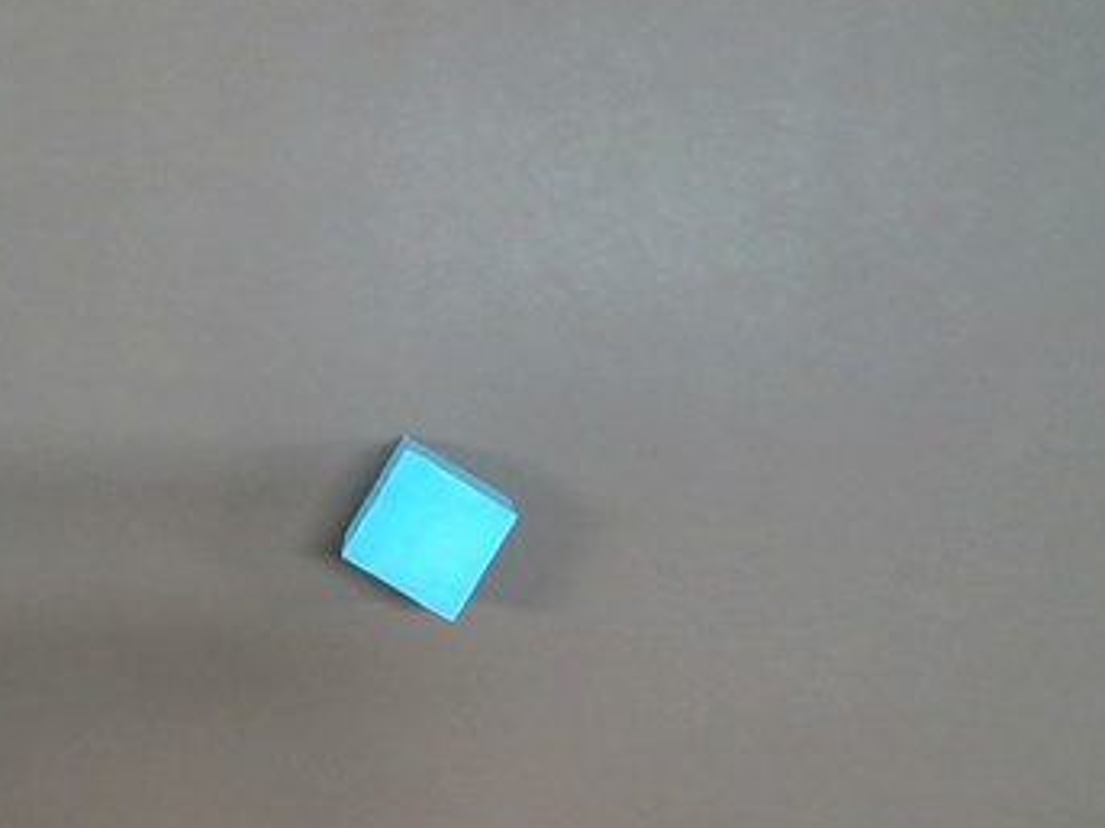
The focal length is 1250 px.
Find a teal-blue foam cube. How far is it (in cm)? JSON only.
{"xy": [426, 533], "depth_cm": 57.0}
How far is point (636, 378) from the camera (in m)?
0.619
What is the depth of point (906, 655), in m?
0.634
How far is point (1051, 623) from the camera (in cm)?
63.1
